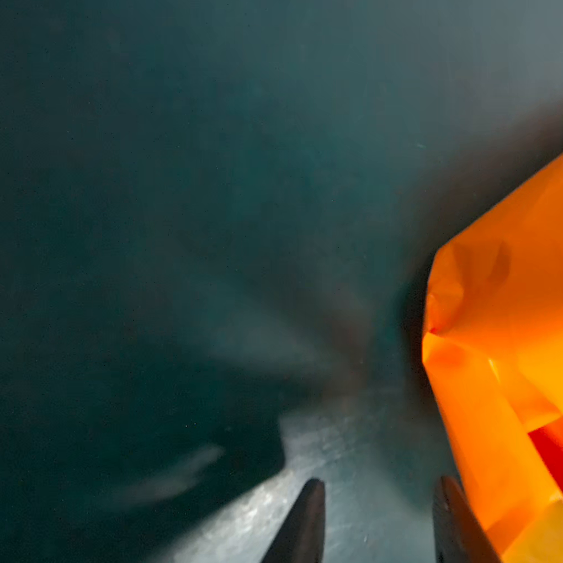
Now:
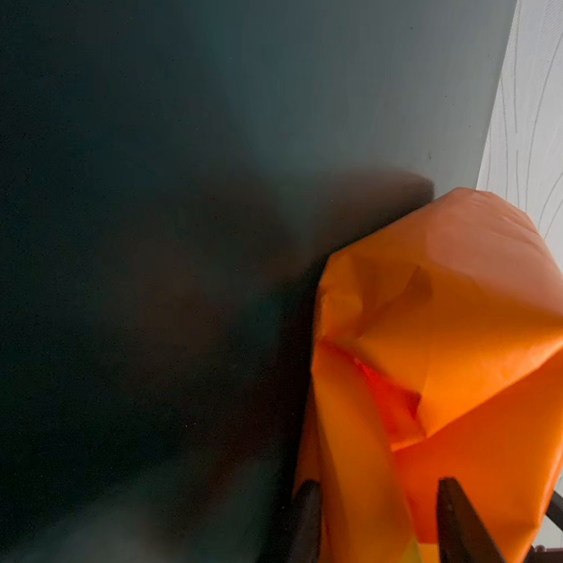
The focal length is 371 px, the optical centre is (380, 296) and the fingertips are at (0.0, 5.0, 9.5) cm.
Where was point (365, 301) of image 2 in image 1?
[465, 289]
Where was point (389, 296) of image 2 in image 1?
[479, 280]
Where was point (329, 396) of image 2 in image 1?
[447, 388]
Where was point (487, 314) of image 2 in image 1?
[561, 282]
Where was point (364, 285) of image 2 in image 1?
[463, 273]
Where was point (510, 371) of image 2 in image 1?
out of view
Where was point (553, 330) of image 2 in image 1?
out of view
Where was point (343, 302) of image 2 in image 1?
[446, 295]
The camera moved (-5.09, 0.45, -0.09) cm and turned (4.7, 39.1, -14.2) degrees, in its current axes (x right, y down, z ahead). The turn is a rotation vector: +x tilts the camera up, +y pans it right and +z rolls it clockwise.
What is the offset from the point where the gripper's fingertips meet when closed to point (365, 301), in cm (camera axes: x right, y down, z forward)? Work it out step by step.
In image 1: (465, 289)
Lens distortion: small
Corrected for the turn = (465, 289) rotated by (-4.7, -39.1, 14.2) degrees = (195, 310)
Disparity in x = 195 - 365 = -170 px
Pixels from centre = 195 - 380 = -185 px
Depth = (focal length * move right - pixels from centre * move ahead) / disparity = (371 * (-5.09) - (-185) * (-0.09)) / (-170) = (-1888.39 - 16.65) / (-170) = -1905.04 / (-170) = 11.2 cm
Right of the camera = (x - centre x) * depth / focal length = (365 - 380) * 11.2 / 371 = -0.5 cm
Down from the camera = (y - centre y) * depth / focal length = (301 - 296) * 11.2 / 371 = 0.2 cm
From the fingertips = (right, down, depth) - fingertips = (-0.5, 0.2, 11.2) - (0.0, 5.0, 9.5) = (-0.5, -4.8, 1.7) cm
Between the fingers? no
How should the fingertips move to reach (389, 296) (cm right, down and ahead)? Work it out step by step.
In image 1: (479, 280)
Lens distortion: small
Corrected for the turn = (479, 280) rotated by (-4.7, -39.1, 14.2) degrees = (213, 304)
Disparity in x = 213 - 389 = -176 px
Pixels from centre = 213 - 380 = -167 px
Depth = (focal length * move right - pixels from centre * move ahead) / disparity = (371 * (-5.09) - (-167) * (-0.09)) / (-176) = (-1888.39 - 15.03) / (-176) = -1903.42 / (-176) = 10.8 cm
Right of the camera = (x - centre x) * depth / focal length = (389 - 380) * 10.8 / 371 = 0.3 cm
Down from the camera = (y - centre y) * depth / focal length = (296 - 296) * 10.8 / 371 = 0.0 cm
From the fingertips = (right, down, depth) - fingertips = (0.3, 0.0, 10.8) - (0.0, 5.0, 9.5) = (0.3, -5.0, 1.3) cm
Between the fingers? no
